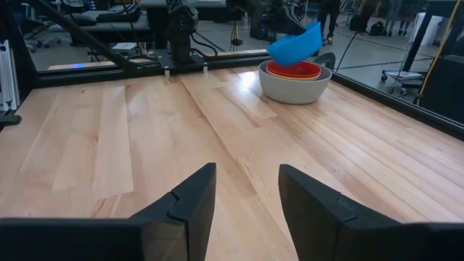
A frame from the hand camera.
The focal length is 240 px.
Q: Moving the light blue bowl at pixel (293, 47) toward the grey outer bowl at pixel (293, 91): up or down, as seen in the picture?
A: Down
Q: Which horizontal direction, as seen in the wrist camera image, should the light blue bowl at pixel (293, 47) be moved so it's aligned with the gripper?
A: Left
Q: Quick check: is the yellow bowl at pixel (313, 78) more than 19 cm away from the fingertips on the gripper, as the crow flies? Return a boolean.
A: True
